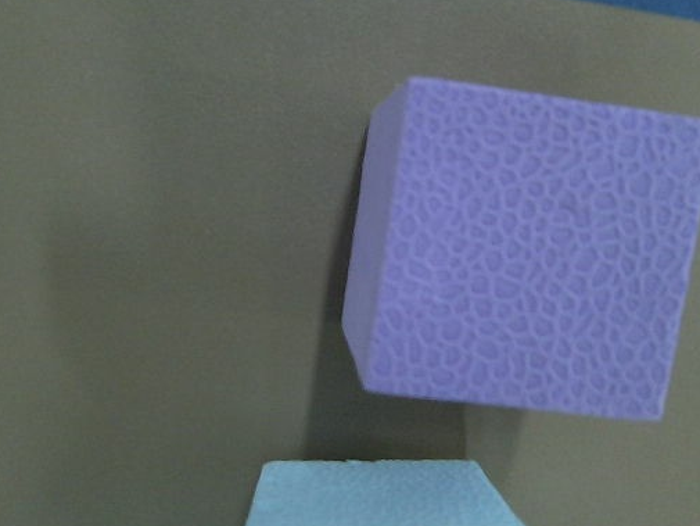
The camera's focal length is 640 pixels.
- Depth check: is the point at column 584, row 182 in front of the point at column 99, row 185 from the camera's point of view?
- Yes
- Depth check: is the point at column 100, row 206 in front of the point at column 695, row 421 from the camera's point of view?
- Yes
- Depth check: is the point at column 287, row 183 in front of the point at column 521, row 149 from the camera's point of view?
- No
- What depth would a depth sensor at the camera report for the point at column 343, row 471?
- About 6.6in
